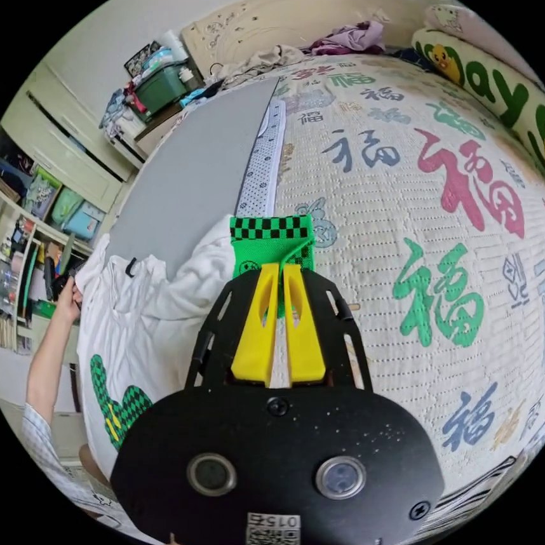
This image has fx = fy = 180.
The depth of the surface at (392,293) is 0.151 m.
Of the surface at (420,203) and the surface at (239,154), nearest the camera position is the surface at (420,203).
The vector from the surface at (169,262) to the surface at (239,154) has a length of 0.237 m.
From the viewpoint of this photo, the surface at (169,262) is 0.260 m away.
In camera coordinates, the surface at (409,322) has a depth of 0.136 m.
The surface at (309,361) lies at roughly 0.062 m from the camera.
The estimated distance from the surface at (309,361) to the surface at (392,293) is 0.137 m.
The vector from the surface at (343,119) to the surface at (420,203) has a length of 0.250 m.
